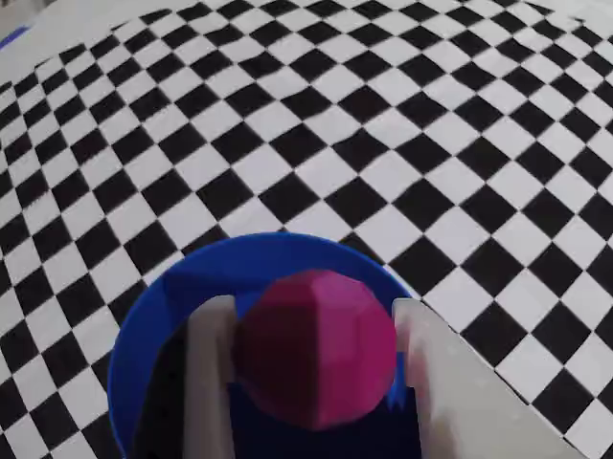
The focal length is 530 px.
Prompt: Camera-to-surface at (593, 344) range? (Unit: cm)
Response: 18.3 centimeters

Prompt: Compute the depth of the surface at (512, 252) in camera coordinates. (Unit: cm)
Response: 20.7 centimeters

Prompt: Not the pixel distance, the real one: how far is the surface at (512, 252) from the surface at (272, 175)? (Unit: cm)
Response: 10.9 centimeters

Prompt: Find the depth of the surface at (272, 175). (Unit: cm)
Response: 23.2 centimeters

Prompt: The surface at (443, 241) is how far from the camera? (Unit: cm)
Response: 21.1 centimeters

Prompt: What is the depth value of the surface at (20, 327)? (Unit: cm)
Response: 19.3 centimeters

